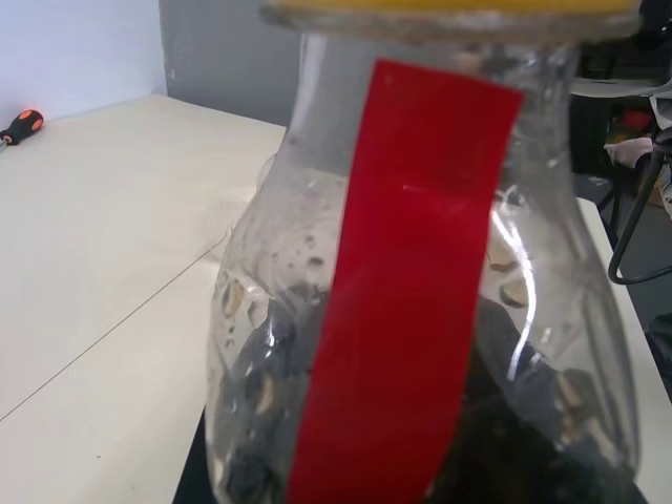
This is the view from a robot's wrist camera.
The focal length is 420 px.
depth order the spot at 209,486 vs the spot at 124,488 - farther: the spot at 124,488
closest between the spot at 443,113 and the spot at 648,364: the spot at 443,113
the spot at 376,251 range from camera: 86 mm
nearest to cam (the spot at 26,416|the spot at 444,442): the spot at 444,442
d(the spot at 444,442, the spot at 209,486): 43 mm
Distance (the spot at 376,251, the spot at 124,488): 208 mm
